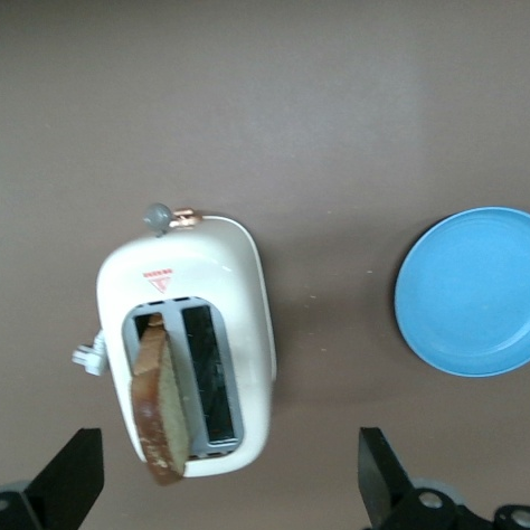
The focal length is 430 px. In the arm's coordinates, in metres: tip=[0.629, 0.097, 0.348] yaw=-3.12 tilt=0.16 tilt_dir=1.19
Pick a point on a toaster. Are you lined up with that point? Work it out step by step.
Toaster: pixel (239, 281)
Going straight down, the gripper lands at: (269, 255)
Offset right in the image ≈ -0.019 m
Offset up in the image ≈ 0.008 m (measured in the arm's xy plane; from this camera angle, the point appears below the landing spot)
Image right, in the arm's axes = (cos(yaw), sin(yaw)) = (cos(-3.12), sin(-3.12)) = (-1.000, -0.022)
Image up, in the arm's axes = (-sin(yaw), cos(yaw)) = (0.022, -1.000)
Move = offset right × image right + offset up × image up = -0.019 × (-1.000, -0.022) + 0.008 × (0.022, -1.000) = (0.019, -0.008) m
Goal = tip + move = (0.629, 0.097) + (0.019, -0.008) = (0.648, 0.089) m
Length of the move = √(0.019² + (-0.008)²) = 0.021 m
Lined up (within 0.02 m)? 0.021 ≥ 0.02, so no
